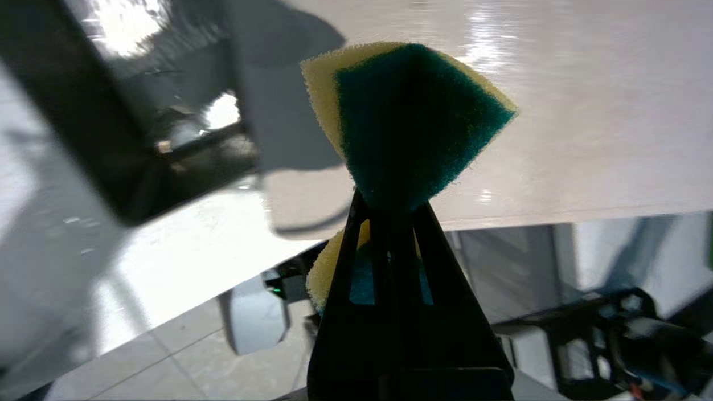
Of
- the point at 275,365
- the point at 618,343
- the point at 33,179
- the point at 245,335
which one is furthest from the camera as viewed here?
the point at 275,365

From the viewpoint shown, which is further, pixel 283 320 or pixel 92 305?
pixel 283 320

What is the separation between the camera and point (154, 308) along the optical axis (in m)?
0.357

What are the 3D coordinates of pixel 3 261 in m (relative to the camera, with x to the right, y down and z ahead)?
(-0.296, 0.051, 0.305)

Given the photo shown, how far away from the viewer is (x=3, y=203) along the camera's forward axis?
0.293 m

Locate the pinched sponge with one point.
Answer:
(411, 116)

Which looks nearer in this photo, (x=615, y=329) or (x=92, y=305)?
(x=92, y=305)

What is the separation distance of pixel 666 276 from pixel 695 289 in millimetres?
108

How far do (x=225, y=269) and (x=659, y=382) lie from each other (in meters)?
0.581

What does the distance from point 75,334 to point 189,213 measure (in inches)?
6.12

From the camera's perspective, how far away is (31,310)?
32.2cm

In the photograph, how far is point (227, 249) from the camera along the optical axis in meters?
0.365

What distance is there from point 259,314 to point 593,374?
0.808m

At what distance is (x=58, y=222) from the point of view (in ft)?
1.019

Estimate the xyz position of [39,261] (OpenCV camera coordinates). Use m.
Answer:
(-0.274, 0.052, 0.313)

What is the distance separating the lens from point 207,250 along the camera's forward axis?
0.359 m

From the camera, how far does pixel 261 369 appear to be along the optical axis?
1.333m

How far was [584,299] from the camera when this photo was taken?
0.592 metres
